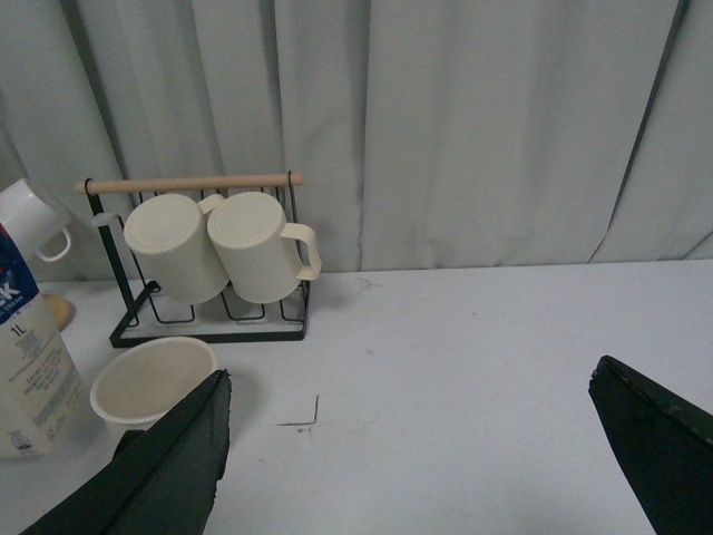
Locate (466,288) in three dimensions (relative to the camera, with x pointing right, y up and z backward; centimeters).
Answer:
(15.0, -2.1, -61.1)

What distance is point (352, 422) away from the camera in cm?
41.5

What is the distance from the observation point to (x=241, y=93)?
0.48 m

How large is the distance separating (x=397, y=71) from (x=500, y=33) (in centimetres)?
11.6

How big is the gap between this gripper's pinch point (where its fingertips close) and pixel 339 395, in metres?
0.36

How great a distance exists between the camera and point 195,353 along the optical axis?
1.268ft

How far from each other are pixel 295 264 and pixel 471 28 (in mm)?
309

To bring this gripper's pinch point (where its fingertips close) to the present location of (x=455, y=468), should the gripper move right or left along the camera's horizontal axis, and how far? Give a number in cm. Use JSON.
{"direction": "right", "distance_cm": 7.5}

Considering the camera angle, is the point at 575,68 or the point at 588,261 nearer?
the point at 575,68

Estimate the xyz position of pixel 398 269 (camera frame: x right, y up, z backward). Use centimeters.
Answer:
(6.0, 0.5, -64.9)

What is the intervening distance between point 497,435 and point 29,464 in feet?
1.35

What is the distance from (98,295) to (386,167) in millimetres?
431

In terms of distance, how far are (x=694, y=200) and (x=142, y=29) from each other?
0.69 meters

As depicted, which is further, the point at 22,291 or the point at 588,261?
the point at 588,261

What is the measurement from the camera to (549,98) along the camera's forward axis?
50.3 centimetres

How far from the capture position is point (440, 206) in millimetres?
582

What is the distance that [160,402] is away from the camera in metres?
0.41

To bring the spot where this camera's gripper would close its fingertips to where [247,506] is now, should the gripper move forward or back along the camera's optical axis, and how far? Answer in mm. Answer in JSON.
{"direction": "forward", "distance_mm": 246}

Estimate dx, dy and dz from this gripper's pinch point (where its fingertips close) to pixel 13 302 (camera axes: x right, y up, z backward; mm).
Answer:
(-232, 3, -187)

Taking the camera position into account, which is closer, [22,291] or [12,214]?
[22,291]

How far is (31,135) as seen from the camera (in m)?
0.50

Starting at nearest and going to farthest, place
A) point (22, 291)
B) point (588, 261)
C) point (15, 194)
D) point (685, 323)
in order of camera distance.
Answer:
point (22, 291), point (15, 194), point (685, 323), point (588, 261)

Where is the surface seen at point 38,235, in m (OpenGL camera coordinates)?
(-0.356, 0.042, -0.491)

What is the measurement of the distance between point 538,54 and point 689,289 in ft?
1.26

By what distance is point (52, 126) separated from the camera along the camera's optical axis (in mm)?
494

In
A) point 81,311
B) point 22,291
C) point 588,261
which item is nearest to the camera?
point 22,291

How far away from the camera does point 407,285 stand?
2.019 ft
